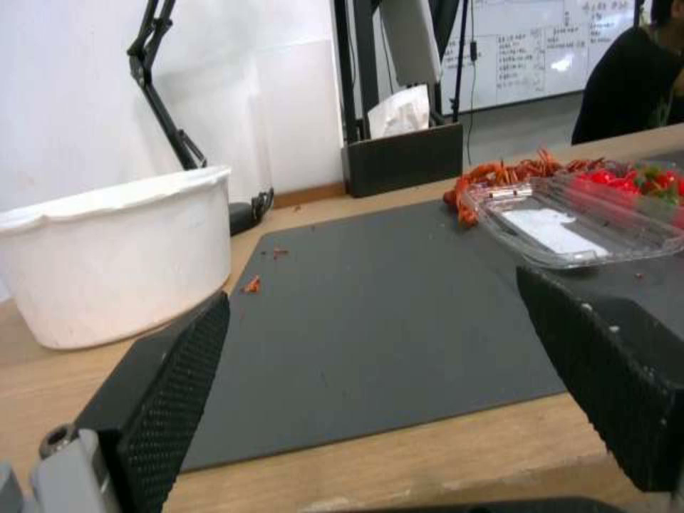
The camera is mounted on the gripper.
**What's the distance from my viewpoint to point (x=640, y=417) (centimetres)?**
Around 7.1 centimetres

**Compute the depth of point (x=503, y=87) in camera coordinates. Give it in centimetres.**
Around 253.6 centimetres

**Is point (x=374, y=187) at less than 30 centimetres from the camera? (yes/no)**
No

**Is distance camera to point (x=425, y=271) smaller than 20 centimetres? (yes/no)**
No

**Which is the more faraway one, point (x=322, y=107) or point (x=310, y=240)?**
Point (x=322, y=107)

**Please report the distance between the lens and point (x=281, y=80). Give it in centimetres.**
Around 67.8 centimetres

